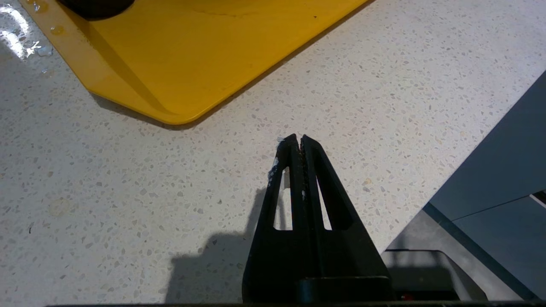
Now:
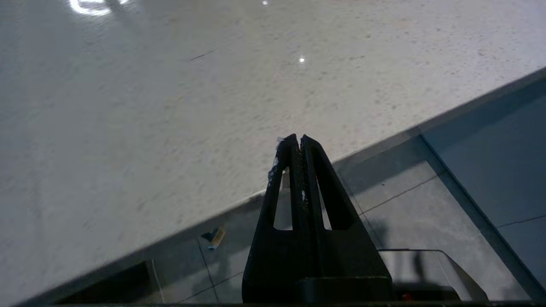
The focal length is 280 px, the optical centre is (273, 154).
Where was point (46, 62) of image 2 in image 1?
out of view
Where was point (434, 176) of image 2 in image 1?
hidden
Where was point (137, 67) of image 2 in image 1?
out of view
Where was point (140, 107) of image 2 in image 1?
out of view
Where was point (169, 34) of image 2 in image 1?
out of view
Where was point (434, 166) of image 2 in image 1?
hidden
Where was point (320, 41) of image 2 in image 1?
[157, 229]
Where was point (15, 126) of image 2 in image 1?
out of view
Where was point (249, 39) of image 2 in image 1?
[53, 254]
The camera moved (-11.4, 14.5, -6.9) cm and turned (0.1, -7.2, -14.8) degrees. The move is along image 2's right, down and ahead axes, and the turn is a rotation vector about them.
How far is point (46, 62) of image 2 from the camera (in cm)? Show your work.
Match in image 1: out of view, so can't triangulate
Depth ≈ 26.0 cm
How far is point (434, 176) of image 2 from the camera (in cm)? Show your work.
Match in image 1: hidden, so can't triangulate
Depth ≈ 111.8 cm
